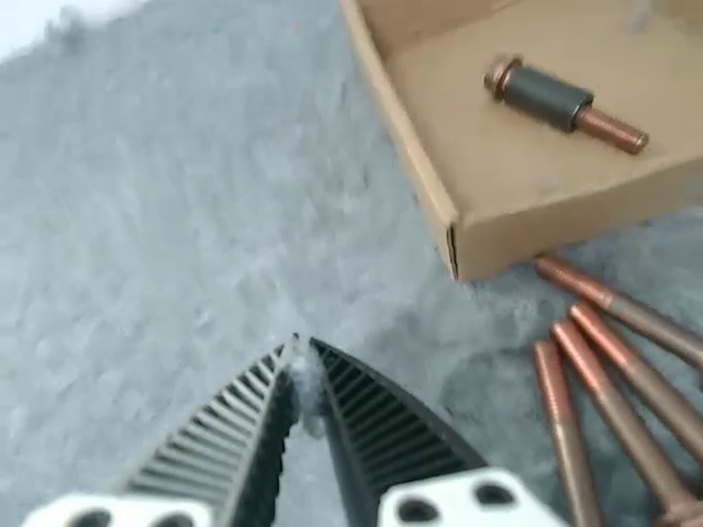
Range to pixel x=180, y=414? 0.195m
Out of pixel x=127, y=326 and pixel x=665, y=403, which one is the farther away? Pixel x=127, y=326
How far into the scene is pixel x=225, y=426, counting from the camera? 0.095m
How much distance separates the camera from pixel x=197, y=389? 0.198m
